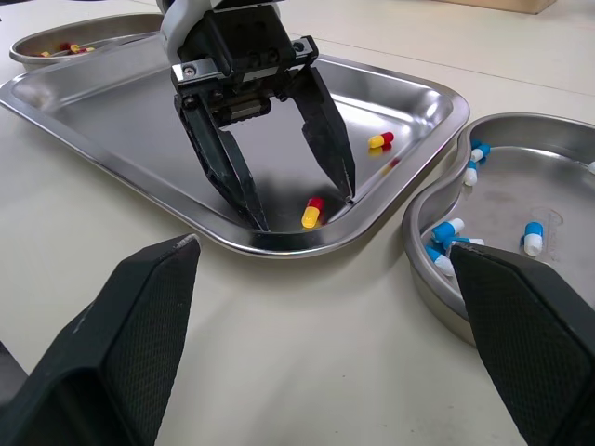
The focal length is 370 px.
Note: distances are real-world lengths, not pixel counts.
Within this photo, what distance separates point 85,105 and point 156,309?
0.976 feet

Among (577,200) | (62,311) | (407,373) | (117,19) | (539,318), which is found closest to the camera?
(539,318)

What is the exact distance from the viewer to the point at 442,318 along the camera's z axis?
5.58 inches

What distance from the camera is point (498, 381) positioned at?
3.15 inches

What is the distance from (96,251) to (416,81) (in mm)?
241

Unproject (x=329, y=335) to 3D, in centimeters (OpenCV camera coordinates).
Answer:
(1.3, 4.4, 14.3)

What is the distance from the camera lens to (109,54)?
0.320 m

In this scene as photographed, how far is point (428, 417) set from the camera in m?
0.120

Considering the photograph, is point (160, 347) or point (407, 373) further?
point (407, 373)

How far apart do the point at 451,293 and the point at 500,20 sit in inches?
20.07

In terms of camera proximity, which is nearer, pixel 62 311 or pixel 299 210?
pixel 62 311

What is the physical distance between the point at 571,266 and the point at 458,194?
0.202 feet

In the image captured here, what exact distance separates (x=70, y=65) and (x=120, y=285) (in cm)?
31.3

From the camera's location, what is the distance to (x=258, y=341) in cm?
14.2

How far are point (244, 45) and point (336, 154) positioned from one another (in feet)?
0.232

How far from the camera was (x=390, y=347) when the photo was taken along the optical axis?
0.139 metres

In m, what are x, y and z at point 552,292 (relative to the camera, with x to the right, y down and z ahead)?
(0.048, 0.013, 0.068)

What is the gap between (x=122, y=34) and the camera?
0.440 meters

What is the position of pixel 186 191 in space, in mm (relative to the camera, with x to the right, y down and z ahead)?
(-64, -19, 212)

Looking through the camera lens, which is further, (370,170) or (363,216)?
(370,170)

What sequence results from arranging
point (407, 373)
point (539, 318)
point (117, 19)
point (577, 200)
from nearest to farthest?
1. point (539, 318)
2. point (407, 373)
3. point (577, 200)
4. point (117, 19)

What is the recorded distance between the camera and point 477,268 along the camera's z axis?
3.48 inches

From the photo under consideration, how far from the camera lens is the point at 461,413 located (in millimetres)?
120
